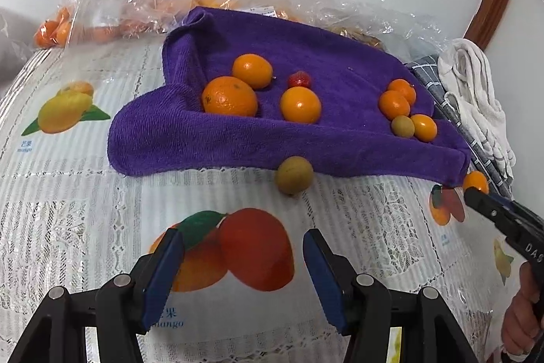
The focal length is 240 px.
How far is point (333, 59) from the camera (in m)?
0.291
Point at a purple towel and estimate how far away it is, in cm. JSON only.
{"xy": [164, 130], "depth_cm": 13.1}
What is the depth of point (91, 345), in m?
0.081
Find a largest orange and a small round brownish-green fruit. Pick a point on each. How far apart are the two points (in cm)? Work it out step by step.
Largest orange: at (224, 95), depth ≈ 15.5 cm
Small round brownish-green fruit: at (296, 174), depth ≈ 14.6 cm
Difference in the image plane ≈ 7.0 cm
Depth difference = 15.5 - 14.6 = 0.9 cm
Distance = √(difference in the image plane² + depth difference²) = √(7.0² + 0.9²) = 7.1 cm
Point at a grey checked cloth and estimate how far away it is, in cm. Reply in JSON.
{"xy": [425, 67], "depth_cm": 32.2}
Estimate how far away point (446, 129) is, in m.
0.228
